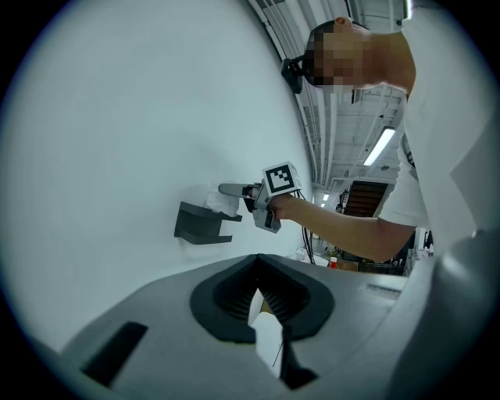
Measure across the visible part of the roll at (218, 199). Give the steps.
Real size ≈ 8.8 cm
Edge pixels: (207, 196), (238, 206)
Size in pixels = √((238 - 207)² + (206 - 196)²) = 33 px
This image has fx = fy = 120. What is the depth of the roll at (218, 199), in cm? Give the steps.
Depth = focal length · real size / size in pixels = 120 · 8.8 / 33 = 32.0 cm
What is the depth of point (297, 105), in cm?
138.3
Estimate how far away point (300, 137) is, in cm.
156.7
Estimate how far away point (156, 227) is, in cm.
23.2
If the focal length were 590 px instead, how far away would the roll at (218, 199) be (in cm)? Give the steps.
Depth = focal length · real size / size in pixels = 590 · 8.8 / 33 = 157.3 cm
